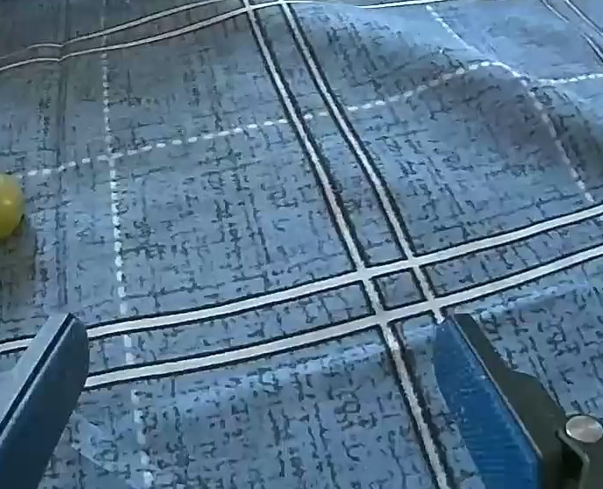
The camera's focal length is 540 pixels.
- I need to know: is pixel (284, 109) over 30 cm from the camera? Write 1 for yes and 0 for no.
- 0
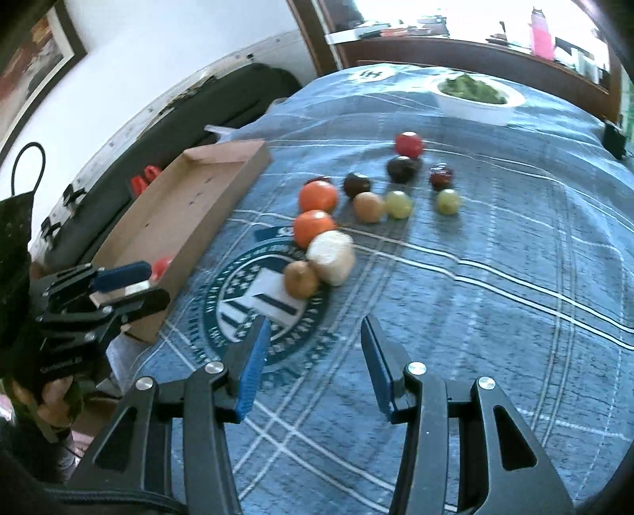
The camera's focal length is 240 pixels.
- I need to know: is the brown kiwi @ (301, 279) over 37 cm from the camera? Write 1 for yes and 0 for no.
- 0
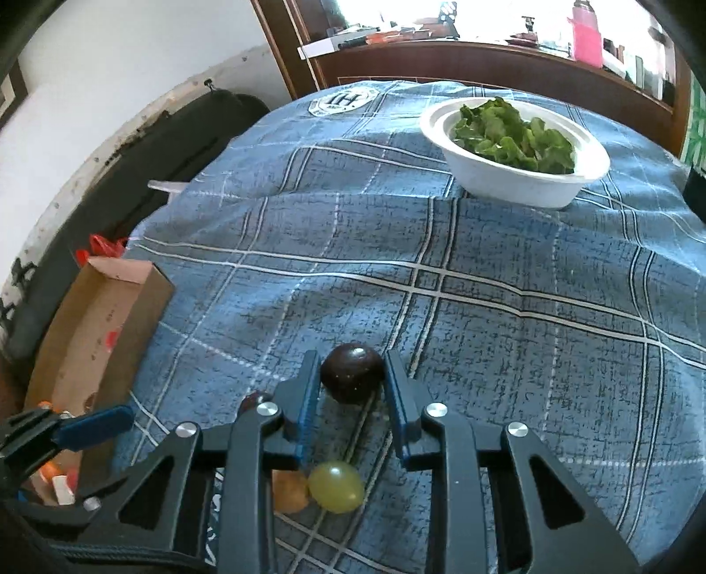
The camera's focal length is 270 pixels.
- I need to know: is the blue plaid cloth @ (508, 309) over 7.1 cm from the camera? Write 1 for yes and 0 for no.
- 1
